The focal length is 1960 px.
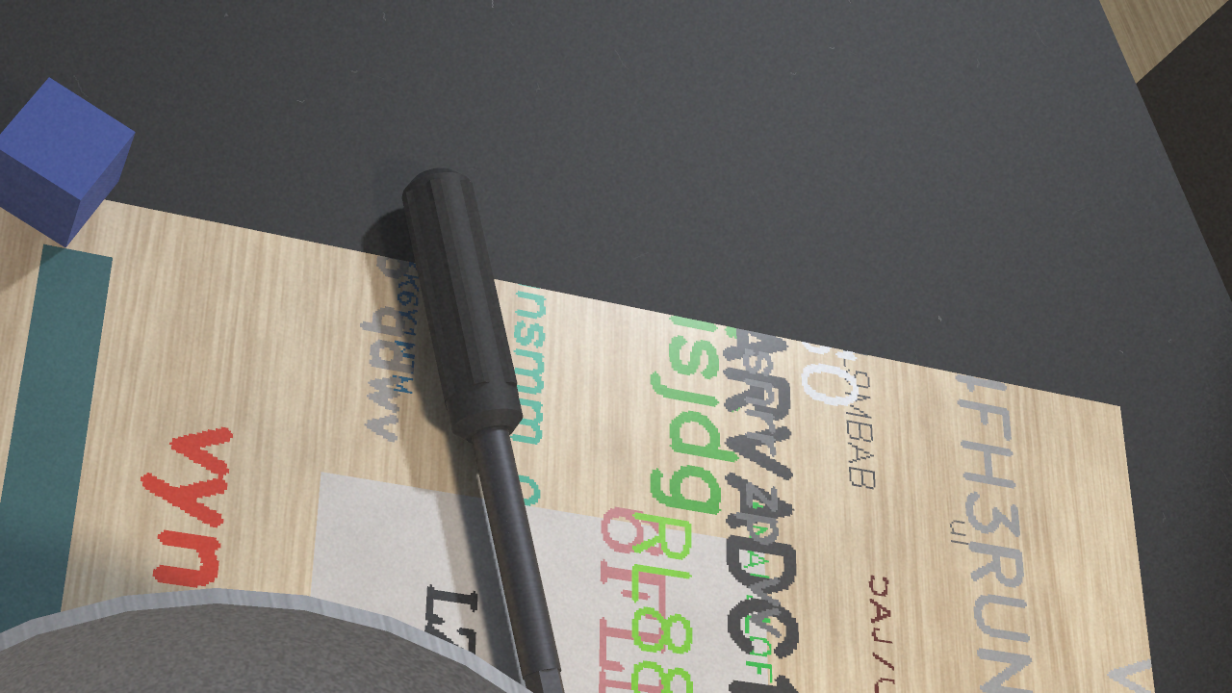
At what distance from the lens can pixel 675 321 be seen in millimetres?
523

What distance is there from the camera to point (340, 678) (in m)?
0.39

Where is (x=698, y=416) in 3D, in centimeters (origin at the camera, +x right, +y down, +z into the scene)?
(2.2, 1.8, 51.3)

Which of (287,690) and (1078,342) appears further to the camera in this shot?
(1078,342)

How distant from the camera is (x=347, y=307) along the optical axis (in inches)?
19.17

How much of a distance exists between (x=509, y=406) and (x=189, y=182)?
98mm

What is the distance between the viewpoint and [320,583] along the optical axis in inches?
17.83

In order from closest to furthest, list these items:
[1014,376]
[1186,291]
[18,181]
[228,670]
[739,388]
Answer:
[228,670] → [18,181] → [739,388] → [1014,376] → [1186,291]

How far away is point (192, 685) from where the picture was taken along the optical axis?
0.39 m

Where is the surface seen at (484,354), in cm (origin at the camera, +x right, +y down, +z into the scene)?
(-3.2, 0.2, 47.5)

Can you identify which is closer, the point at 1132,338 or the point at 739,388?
the point at 739,388

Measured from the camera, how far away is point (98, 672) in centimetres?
37.3

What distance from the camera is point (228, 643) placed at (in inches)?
14.91

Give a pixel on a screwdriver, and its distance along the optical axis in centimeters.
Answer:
(481, 394), 47.0 centimeters

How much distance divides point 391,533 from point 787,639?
0.10m

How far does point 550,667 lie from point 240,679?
3.41 inches

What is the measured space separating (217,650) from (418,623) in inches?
3.33

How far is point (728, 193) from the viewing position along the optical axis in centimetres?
54.9
